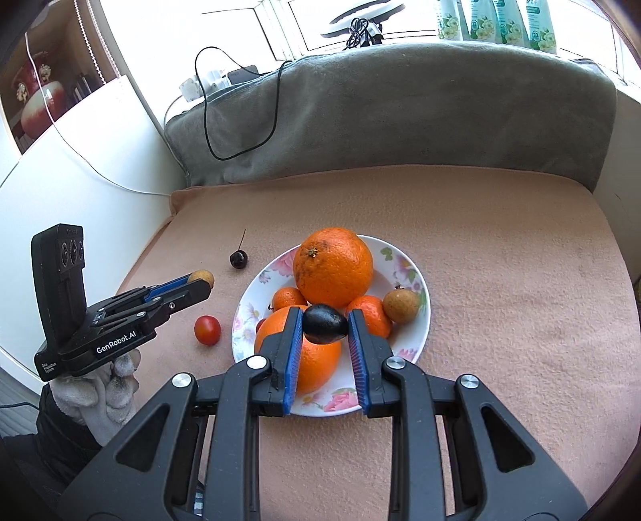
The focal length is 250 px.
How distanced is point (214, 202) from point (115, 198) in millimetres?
236

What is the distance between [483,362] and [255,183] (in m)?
0.45

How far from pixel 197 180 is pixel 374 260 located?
47.9 cm

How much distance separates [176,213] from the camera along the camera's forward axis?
0.53m

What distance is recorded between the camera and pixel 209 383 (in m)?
0.07

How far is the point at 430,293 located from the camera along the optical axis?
21.4cm

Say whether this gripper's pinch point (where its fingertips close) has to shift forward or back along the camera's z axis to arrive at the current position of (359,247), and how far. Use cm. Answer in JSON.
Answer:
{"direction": "forward", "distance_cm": 7.8}

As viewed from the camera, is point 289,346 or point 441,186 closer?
point 289,346

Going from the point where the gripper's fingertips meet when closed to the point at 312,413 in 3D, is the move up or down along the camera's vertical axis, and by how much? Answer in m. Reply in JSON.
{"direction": "down", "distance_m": 0.075}

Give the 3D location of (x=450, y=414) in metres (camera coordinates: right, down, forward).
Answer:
(0.044, 0.055, 0.063)

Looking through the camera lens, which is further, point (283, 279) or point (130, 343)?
point (283, 279)

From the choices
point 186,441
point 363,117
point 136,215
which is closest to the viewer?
point 186,441

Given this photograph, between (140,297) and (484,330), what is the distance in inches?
12.32

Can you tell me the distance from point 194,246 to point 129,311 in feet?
0.93

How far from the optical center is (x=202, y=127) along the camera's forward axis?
0.39 m

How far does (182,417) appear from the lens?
49 mm

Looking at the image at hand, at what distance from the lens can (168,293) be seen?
171mm

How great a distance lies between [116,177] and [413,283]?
58.0 centimetres

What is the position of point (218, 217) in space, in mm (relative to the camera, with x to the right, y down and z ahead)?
(-199, -70, 440)

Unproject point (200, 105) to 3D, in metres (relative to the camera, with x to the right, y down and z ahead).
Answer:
(-0.240, -0.292, 0.378)

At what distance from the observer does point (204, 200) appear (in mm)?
504

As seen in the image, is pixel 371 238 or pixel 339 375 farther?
pixel 371 238

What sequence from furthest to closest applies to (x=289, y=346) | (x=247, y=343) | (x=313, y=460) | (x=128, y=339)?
(x=247, y=343) > (x=313, y=460) > (x=128, y=339) > (x=289, y=346)

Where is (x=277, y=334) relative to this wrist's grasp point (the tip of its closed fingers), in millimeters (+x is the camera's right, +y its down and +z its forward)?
(-20, -3, -31)

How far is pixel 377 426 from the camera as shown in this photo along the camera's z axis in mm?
151

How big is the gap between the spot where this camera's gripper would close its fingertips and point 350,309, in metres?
0.07

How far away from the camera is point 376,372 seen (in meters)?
0.07
